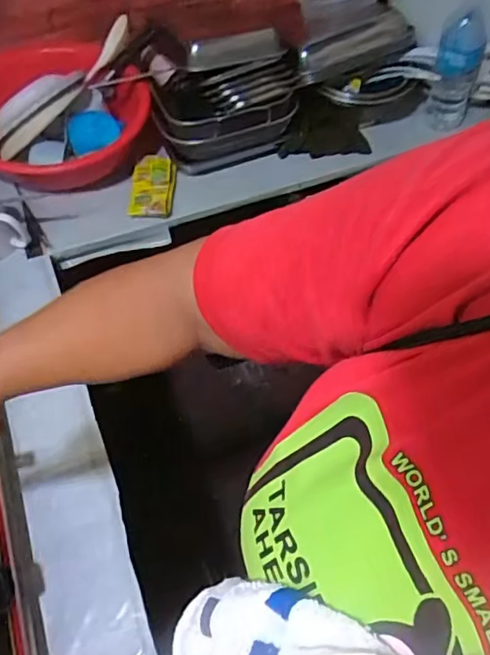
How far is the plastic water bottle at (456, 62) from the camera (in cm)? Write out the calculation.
Edge pixels: (473, 8), (445, 130)
Actual size ≈ 25.3 cm
Size in pixels = √((473 − 445)² + (130 − 8)²) = 125 px
Focal length ≈ 550 px
Distance = focal length × actual size / size in pixels = 550 × 25.3 / 125 = 111.3 cm
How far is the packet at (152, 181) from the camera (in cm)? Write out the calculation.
Edge pixels: (152, 154), (152, 218)
Actual size ≈ 12.0 cm
Size in pixels = 218 − 154 = 64 px
Distance = focal length × actual size / size in pixels = 550 × 12.0 / 64 = 103.1 cm
